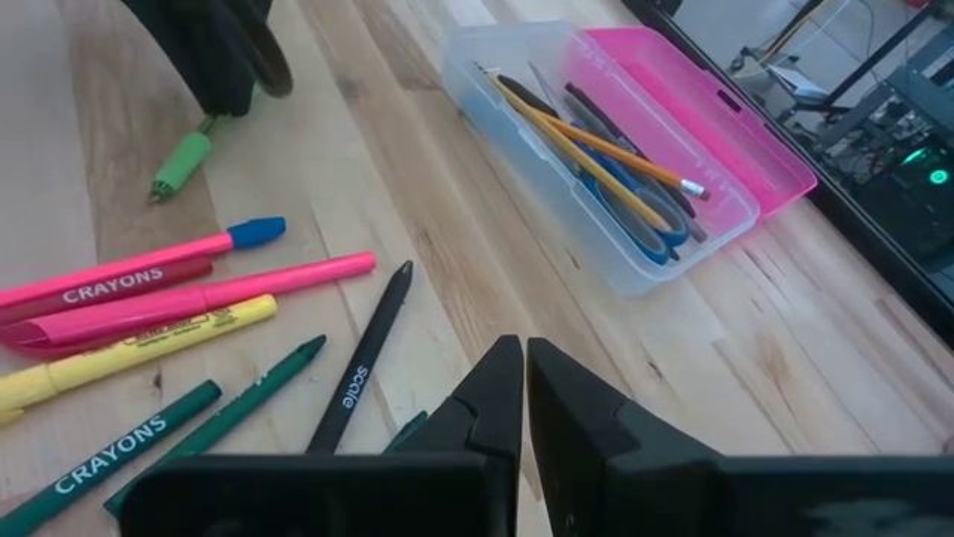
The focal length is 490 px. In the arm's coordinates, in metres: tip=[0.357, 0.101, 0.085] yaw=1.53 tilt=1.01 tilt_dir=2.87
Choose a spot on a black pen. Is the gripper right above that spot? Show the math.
Black pen: pixel (333, 425)
Going straight down, the gripper lands at: (412, 463)
Error right in the image ≈ -0.032 m
Error up in the image ≈ 0.009 m
Image right, in the arm's axes = (cos(yaw), sin(yaw)) = (cos(1.53), sin(1.53)) = (0.041, 0.999)
Image up, in the arm's axes = (-sin(yaw), cos(yaw)) = (-0.999, 0.041)
Move = error right × image right + error up × image up = -0.032 × (0.041, 0.999) + 0.009 × (-0.999, 0.041) = (-0.010, -0.032) m
Goal = tip + move = (0.357, 0.101) + (-0.010, -0.032) = (0.347, 0.069) m
Distance to move = √((-0.010)² + (-0.032)²) = 0.034 m
Lined up (within 0.02 m)? 0.034 ≥ 0.02, so no
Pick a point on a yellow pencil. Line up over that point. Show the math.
Yellow pencil: pixel (561, 139)
Going straight down, the gripper lands at: (412, 463)
Error right in the image ≈ 0.076 m
Error up in the image ≈ 0.201 m
Image right, in the arm's axes = (cos(yaw), sin(yaw)) = (cos(1.53), sin(1.53)) = (0.041, 0.999)
Image up, in the arm's axes = (-sin(yaw), cos(yaw)) = (-0.999, 0.041)
Move = error right × image right + error up × image up = 0.076 × (0.041, 0.999) + 0.201 × (-0.999, 0.041) = (-0.198, 0.084) m
Goal = tip + move = (0.357, 0.101) + (-0.198, 0.084) = (0.159, 0.185) m
Distance to move = √((-0.198)² + 0.084²) = 0.215 m
Lined up before the move (within 0.02 m)? 0.215 ≥ 0.02, so no
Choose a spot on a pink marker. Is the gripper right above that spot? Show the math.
Pink marker: pixel (81, 328)
Going straight down, the gripper lands at: (412, 463)
Error right in the image ≈ -0.123 m
Error up in the image ≈ 0.032 m
Image right, in the arm's axes = (cos(yaw), sin(yaw)) = (cos(1.53), sin(1.53)) = (0.041, 0.999)
Image up, in the arm's axes = (-sin(yaw), cos(yaw)) = (-0.999, 0.041)
Move = error right × image right + error up × image up = -0.123 × (0.041, 0.999) + 0.032 × (-0.999, 0.041) = (-0.037, -0.122) m
Goal = tip + move = (0.357, 0.101) + (-0.037, -0.122) = (0.320, -0.021) m
Distance to move = √((-0.037)² + (-0.122)²) = 0.127 m
Lined up (within 0.02 m)? 0.127 ≥ 0.02, so no
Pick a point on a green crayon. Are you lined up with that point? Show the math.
Green crayon: pixel (54, 498)
Going straight down, the gripper lands at: (412, 463)
Error right in the image ≈ -0.109 m
Error up in the image ≈ -0.021 m
Image right, in the arm's axes = (cos(yaw), sin(yaw)) = (cos(1.53), sin(1.53)) = (0.041, 0.999)
Image up, in the arm's axes = (-sin(yaw), cos(yaw)) = (-0.999, 0.041)
Move = error right × image right + error up × image up = -0.109 × (0.041, 0.999) + (-0.021) × (-0.999, 0.041) = (0.017, -0.110) m
Goal = tip + move = (0.357, 0.101) + (0.017, -0.110) = (0.374, -0.009) m
Distance to move = √(0.017² + (-0.110)²) = 0.111 m
Lined up (within 0.02 m)? 0.111 ≥ 0.02, so no
